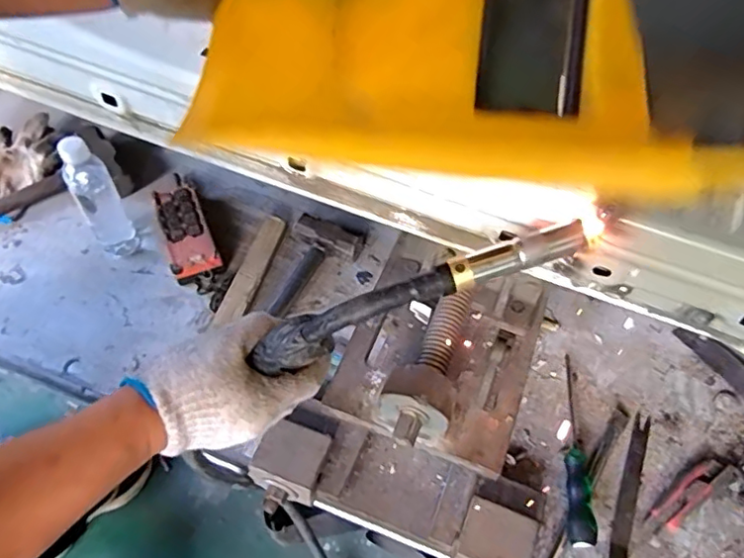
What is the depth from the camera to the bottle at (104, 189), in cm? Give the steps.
Edges: (65, 136), (132, 254)
Physical size across the line of sight: about 19.1 cm
Apparent size = sqrt((132 - 65)^2 + (254 - 136)^2) = 136 px
Focal length: about 590 px
Depth = focal length * physical size / apparent size = 590 * 19.1 / 136 = 82.9 cm
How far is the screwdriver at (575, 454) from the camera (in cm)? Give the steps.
Edges: (569, 356), (572, 547)
Physical size across the line of sight: about 24.6 cm
Apparent size = sqrt((572 - 569)^2 + (547 - 356)^2) = 191 px
Depth = focal length * physical size / apparent size = 590 * 24.6 / 191 = 76.0 cm
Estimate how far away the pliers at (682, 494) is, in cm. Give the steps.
Edges: (641, 537), (722, 463)
Physical size across the line of sight: about 13.8 cm
Apparent size = sqrt((722 - 641)^2 + (537 - 463)^2) = 110 px
Depth = focal length * physical size / apparent size = 590 * 13.8 / 110 = 74.0 cm
